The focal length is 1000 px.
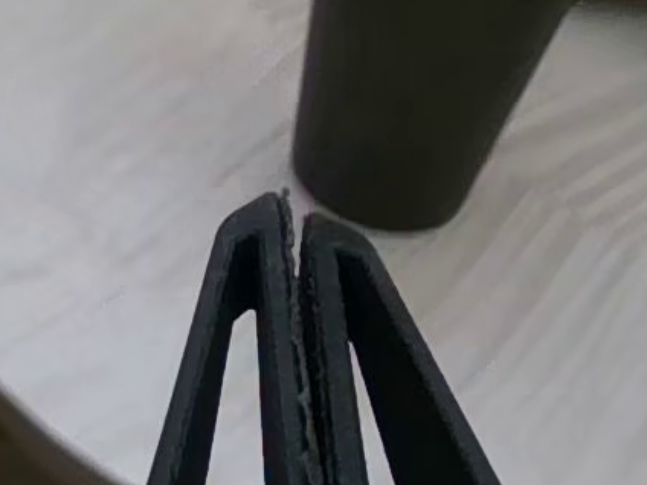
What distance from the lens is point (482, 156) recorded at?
0.331m

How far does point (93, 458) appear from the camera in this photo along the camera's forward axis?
0.264m

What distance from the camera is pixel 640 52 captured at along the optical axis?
45.8cm

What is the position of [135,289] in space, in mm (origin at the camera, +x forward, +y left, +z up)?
(310, 60, -15)

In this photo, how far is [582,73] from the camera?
0.440 meters

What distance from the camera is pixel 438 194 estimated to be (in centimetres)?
33.3

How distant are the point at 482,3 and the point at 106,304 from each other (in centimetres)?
14.0

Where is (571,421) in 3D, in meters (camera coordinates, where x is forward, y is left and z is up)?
(0.305, -0.072, -0.053)

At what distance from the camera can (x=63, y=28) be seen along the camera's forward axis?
1.322ft

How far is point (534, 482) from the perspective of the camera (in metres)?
0.287

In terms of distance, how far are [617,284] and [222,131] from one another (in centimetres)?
14.8

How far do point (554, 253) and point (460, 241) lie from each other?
0.033 meters

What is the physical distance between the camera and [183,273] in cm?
31.8

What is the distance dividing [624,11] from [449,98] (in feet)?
0.717

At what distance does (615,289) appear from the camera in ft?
1.144

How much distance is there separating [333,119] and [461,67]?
0.046 meters

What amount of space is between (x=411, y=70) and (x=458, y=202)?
70 millimetres

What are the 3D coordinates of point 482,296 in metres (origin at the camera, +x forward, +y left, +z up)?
(0.335, -0.051, -0.018)
